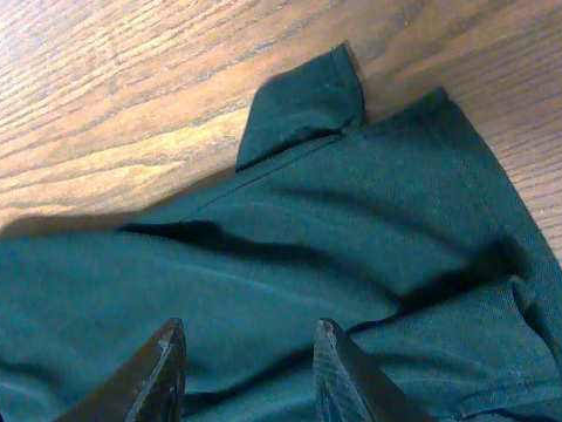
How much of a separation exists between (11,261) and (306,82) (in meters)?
0.263

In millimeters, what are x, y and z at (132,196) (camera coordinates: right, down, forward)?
(-105, -10, 262)

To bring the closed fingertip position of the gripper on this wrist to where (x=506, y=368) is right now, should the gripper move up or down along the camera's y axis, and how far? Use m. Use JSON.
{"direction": "down", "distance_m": 0.043}

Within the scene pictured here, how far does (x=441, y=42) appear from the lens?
0.661ft

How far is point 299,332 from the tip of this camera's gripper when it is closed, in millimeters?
141

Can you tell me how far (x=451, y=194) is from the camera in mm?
203

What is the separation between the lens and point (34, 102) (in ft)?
0.933

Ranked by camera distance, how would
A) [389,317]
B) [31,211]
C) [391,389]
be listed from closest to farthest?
[391,389] < [389,317] < [31,211]

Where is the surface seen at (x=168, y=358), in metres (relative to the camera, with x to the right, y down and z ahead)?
(-0.022, 0.029, 0.073)

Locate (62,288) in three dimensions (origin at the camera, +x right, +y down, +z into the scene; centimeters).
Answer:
(-16.5, 5.9, 27.3)

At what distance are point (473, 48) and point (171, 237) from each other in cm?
20.3

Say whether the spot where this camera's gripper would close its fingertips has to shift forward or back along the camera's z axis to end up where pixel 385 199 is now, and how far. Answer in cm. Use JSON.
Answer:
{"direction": "forward", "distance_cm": 11.7}

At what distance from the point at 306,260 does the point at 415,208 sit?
0.066m

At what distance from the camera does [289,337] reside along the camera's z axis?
0.758ft

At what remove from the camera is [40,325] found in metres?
0.279

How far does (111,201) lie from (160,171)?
0.157 ft

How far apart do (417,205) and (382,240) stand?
2.6 cm

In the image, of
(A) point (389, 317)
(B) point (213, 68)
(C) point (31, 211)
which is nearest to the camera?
(A) point (389, 317)

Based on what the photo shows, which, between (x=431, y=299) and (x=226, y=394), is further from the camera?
(x=226, y=394)

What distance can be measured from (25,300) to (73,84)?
0.171 m

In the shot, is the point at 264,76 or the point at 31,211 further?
the point at 31,211

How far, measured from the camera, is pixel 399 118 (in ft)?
0.684

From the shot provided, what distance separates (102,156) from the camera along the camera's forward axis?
10.57 inches

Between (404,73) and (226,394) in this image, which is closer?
(404,73)

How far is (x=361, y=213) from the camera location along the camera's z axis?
0.215 metres

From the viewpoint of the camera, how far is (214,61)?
0.238m

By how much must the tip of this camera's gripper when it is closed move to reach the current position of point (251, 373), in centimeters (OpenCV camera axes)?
(-1.1, 6.8, 14.4)
